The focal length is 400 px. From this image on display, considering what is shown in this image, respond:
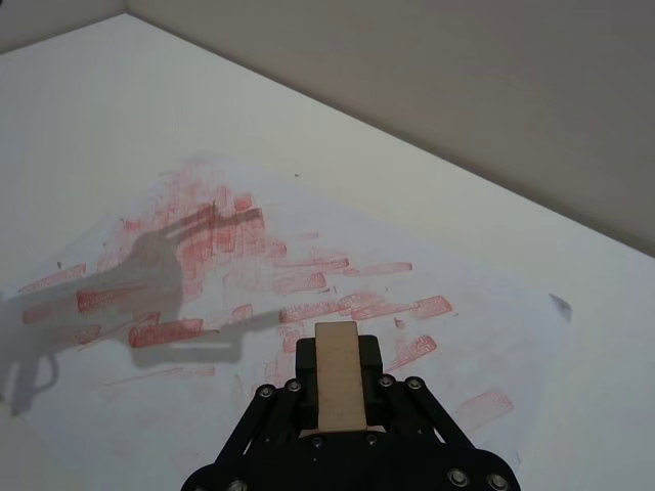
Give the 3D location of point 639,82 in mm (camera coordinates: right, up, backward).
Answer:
(155, 81, -198)

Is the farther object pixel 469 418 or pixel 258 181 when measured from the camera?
pixel 258 181

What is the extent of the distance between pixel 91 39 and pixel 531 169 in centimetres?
52.4

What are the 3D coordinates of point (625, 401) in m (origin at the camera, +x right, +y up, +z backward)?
(0.146, -0.076, -0.194)

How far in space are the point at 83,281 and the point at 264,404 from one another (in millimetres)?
177

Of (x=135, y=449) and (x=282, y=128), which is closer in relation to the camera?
(x=135, y=449)

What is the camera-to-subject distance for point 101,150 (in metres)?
0.341

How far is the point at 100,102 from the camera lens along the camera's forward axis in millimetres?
396

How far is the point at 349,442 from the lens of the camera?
11.0cm

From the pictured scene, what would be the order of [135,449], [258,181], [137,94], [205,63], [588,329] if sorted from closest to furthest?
[135,449] → [588,329] → [258,181] → [137,94] → [205,63]

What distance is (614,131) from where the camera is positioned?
8.67 inches

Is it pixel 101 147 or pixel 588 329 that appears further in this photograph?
pixel 101 147

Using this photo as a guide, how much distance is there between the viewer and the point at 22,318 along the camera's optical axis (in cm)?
23.6

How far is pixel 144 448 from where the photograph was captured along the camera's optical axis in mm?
186

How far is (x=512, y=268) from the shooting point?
0.803 ft

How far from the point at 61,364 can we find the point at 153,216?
113 millimetres

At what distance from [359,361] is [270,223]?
14.8 cm

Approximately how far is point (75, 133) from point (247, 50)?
0.605 ft

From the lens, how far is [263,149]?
0.331 m

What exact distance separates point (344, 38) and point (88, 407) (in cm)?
30.2

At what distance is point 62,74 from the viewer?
1.446 ft

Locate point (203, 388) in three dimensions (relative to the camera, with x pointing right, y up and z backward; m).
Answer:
(-0.062, -0.072, -0.204)

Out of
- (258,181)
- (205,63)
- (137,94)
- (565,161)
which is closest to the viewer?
(565,161)
